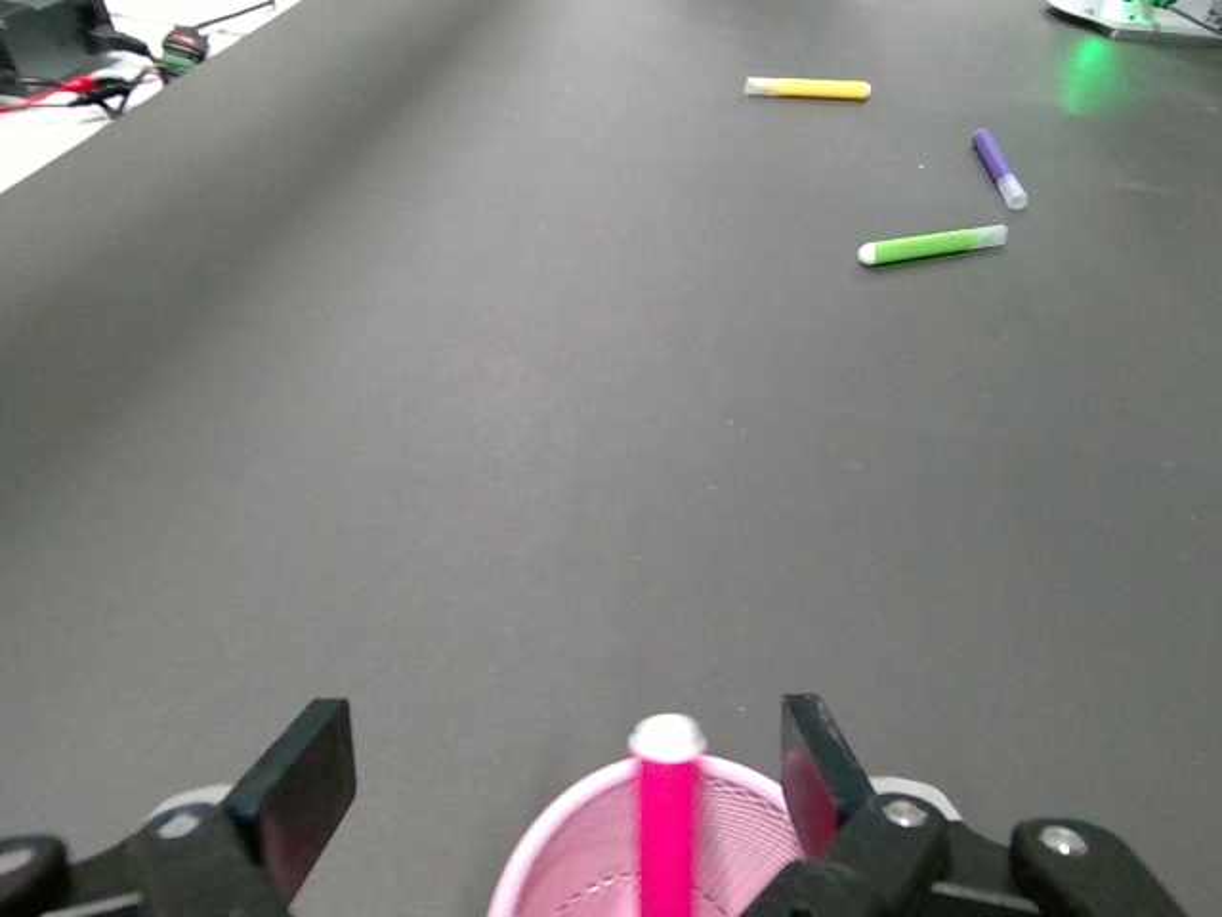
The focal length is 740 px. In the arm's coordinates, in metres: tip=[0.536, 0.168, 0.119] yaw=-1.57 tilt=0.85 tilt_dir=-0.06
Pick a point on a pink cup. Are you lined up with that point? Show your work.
Pink cup: pixel (554, 883)
Spot straight below the gripper: (568, 807)
Gap right in the image ≈ -0.003 m
Gap up in the image ≈ -0.005 m
Image right, in the arm's axes = (cos(yaw), sin(yaw)) = (cos(-1.57), sin(-1.57)) = (0.001, -1.000)
Image up, in the arm's axes = (-sin(yaw), cos(yaw)) = (1.000, 0.001)
Move = gap right × image right + gap up × image up = -0.003 × (0.001, -1.000) + (-0.005) × (1.000, 0.001) = (-0.005, 0.003) m
New position = tip + move = (0.536, 0.168) + (-0.005, 0.003) = (0.531, 0.171) m
Distance to move = √((-0.005)² + 0.003²) = 0.006 m
Lined up (within 0.02 m)? 0.006 < 0.02, so yes
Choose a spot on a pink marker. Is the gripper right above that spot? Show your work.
Pink marker: pixel (667, 822)
Spot straight below the gripper: (568, 807)
Gap right in the image ≈ 0.025 m
Gap up in the image ≈ -0.005 m
Image right, in the arm's axes = (cos(yaw), sin(yaw)) = (cos(-1.57), sin(-1.57)) = (0.001, -1.000)
Image up, in the arm's axes = (-sin(yaw), cos(yaw)) = (1.000, 0.001)
Move = gap right × image right + gap up × image up = 0.025 × (0.001, -1.000) + (-0.005) × (1.000, 0.001) = (-0.005, -0.025) m
New position = tip + move = (0.536, 0.168) + (-0.005, -0.025) = (0.531, 0.143) m
Distance to move = √((-0.005)² + (-0.025)²) = 0.025 m
Lined up (within 0.02 m)? 0.025 ≥ 0.02, so no
